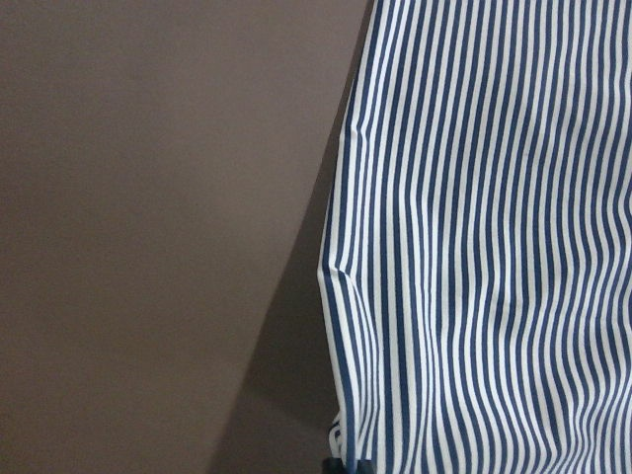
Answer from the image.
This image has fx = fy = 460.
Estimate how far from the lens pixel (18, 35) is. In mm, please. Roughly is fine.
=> 220 mm
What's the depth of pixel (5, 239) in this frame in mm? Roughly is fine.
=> 212 mm
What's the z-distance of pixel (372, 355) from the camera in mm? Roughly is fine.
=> 209 mm
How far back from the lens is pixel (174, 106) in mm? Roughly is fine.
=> 224 mm
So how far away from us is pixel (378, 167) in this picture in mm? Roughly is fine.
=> 232 mm
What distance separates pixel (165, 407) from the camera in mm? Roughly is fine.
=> 214 mm
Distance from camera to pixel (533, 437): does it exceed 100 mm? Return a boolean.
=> True
